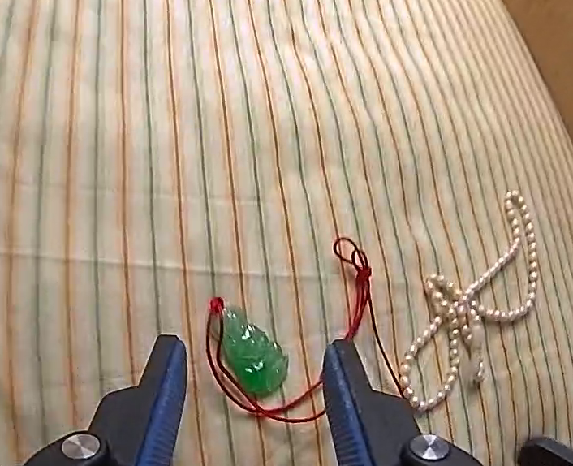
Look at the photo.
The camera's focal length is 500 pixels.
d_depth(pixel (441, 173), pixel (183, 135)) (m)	0.041
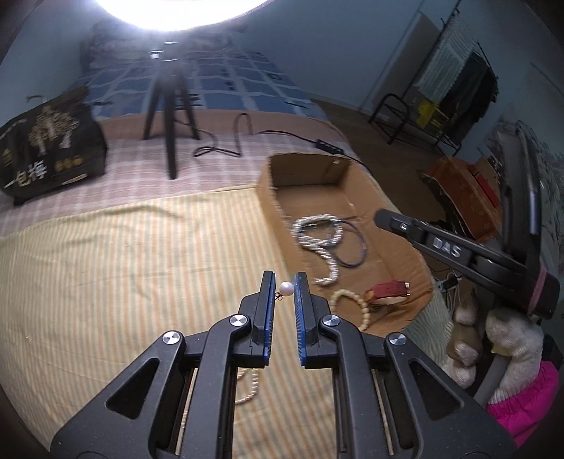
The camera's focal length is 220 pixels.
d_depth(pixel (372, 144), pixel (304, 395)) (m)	1.272
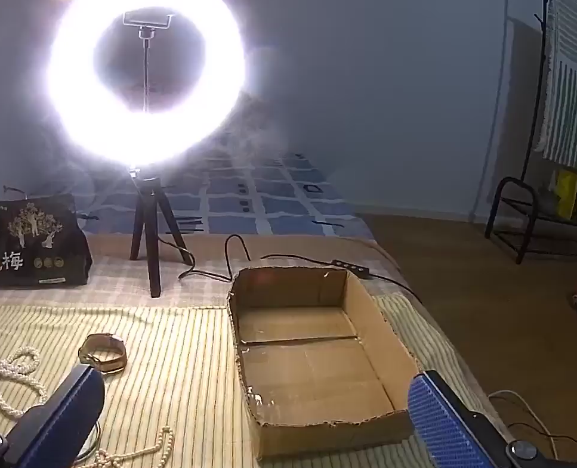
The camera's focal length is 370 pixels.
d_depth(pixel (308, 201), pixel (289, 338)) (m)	0.630
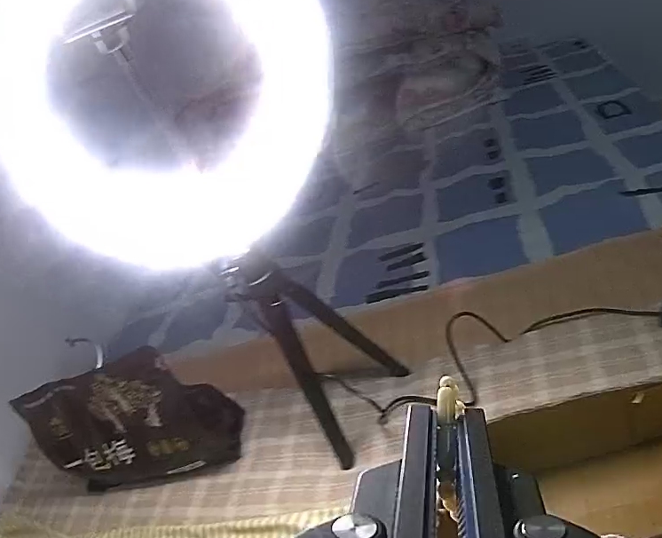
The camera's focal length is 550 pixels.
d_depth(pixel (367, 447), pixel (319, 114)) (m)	0.120
